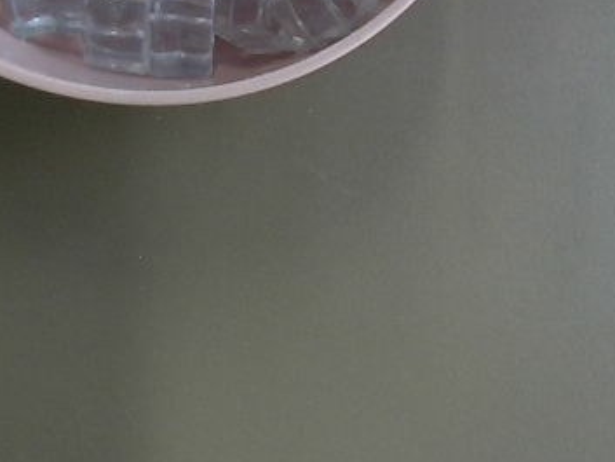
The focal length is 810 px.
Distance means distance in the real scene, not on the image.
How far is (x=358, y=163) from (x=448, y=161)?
0.116ft

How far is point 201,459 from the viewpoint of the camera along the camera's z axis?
0.31m

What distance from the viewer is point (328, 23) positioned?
244mm

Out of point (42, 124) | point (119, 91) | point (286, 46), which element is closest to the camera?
point (119, 91)

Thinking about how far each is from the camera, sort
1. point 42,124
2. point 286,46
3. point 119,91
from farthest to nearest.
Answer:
1. point 42,124
2. point 286,46
3. point 119,91

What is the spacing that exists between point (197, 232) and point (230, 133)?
40 mm

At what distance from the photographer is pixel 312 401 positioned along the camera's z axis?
0.31 m

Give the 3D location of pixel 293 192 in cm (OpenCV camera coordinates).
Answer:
(-0.5, -1.5, 30.8)

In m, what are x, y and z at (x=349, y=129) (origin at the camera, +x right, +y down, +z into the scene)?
(0.016, -0.039, 0.308)

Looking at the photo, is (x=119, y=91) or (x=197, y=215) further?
(x=197, y=215)

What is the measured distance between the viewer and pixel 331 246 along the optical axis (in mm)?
309

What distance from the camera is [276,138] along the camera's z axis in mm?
307

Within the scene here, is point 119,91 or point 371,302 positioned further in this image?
point 371,302

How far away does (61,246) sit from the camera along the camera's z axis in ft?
1.00

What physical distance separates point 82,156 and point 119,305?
5.7 centimetres

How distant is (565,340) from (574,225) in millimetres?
46

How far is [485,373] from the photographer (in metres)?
0.31

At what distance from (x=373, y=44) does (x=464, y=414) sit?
148 mm

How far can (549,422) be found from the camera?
0.31 m

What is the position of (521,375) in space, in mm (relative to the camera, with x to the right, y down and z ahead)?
(84, 57, 313)

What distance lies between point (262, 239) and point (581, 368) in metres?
0.14

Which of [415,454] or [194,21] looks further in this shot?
[415,454]

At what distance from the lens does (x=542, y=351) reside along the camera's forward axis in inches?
12.33
